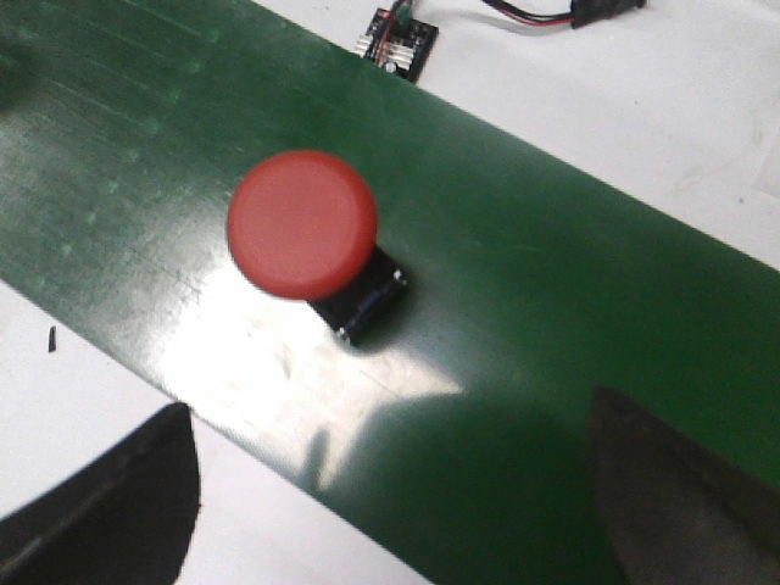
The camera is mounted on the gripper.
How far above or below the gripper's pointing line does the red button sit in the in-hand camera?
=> Looks like 3.6cm up.
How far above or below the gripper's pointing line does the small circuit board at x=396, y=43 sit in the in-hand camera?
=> Looks like 7.5cm up.
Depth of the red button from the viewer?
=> It's 14.1cm away.
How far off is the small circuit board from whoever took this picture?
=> Its depth is about 30.3cm.
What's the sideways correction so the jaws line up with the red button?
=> About 2.3cm left.
